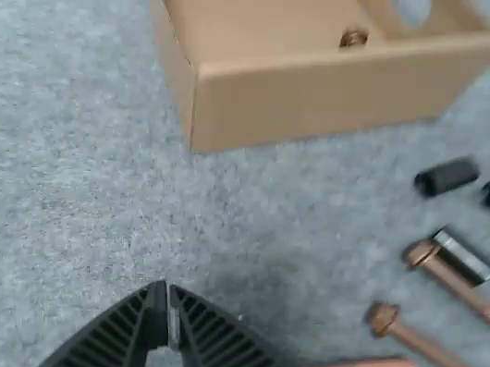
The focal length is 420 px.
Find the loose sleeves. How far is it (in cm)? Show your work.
Position in the image: (446, 177)
Opposite edges: (441, 164), (451, 190)
Size in pixels = sqrt((451 - 441)**2 + (190 - 164)**2) = 28 px
Actual size ~ 1.7 cm
Depth = focal length * actual size / size in pixels = 420 * 1.7 / 28 = 25.5 cm
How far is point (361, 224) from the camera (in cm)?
25.2
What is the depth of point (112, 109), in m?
0.286
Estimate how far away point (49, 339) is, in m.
0.207
